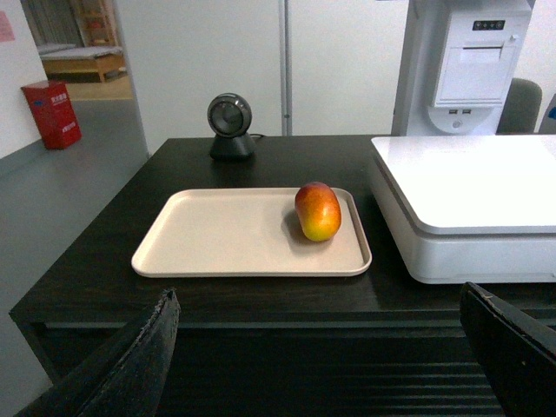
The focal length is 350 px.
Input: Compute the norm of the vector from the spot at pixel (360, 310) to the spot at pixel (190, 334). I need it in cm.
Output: 18.7 cm.
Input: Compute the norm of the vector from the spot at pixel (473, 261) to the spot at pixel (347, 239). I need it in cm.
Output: 16.1 cm.
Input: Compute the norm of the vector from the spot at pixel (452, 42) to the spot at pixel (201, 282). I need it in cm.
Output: 52.4 cm.
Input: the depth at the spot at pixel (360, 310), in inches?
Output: 14.8 in.
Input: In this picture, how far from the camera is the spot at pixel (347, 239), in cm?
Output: 48.0 cm.
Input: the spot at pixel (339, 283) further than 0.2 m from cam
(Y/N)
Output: Y.
